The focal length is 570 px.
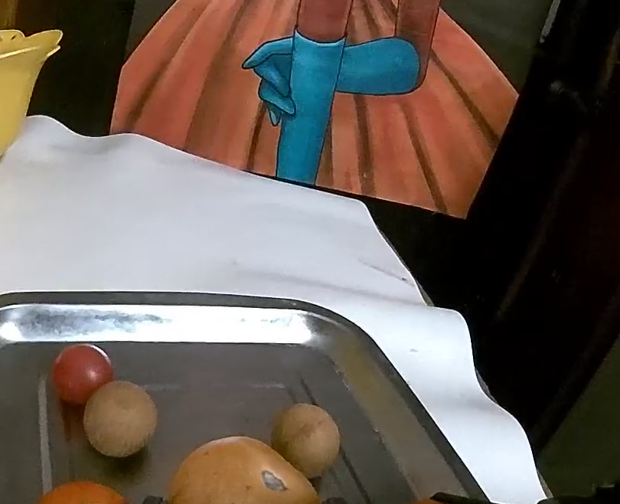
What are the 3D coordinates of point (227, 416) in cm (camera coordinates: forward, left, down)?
(22.6, 3.4, 6.8)

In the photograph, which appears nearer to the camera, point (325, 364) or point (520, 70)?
point (325, 364)

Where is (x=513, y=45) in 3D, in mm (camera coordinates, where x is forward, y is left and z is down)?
(831, -326, -342)

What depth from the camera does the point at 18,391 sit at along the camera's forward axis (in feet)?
0.648

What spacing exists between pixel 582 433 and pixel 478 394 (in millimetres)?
608

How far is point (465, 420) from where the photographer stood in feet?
0.914

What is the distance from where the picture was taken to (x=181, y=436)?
0.207 meters

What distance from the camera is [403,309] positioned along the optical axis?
0.349 metres

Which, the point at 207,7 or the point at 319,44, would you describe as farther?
the point at 319,44

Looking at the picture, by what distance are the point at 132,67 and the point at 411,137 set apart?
421 millimetres

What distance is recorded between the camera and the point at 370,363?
273 mm

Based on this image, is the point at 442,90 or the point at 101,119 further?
the point at 442,90

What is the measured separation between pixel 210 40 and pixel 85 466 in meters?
0.649

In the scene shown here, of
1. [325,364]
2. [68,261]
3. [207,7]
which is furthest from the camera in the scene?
[207,7]

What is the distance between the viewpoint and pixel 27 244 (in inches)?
12.00

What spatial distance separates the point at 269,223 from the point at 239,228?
0.109 ft

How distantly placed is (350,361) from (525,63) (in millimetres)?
761

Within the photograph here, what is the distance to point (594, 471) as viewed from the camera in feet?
2.435

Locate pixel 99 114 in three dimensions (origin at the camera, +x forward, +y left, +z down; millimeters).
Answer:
(721, 277, -196)

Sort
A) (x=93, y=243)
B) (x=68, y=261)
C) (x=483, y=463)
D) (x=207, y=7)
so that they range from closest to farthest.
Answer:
1. (x=483, y=463)
2. (x=68, y=261)
3. (x=93, y=243)
4. (x=207, y=7)

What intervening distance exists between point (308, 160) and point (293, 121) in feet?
0.217

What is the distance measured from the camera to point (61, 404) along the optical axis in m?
0.200

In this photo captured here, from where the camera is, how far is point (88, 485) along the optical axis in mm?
143
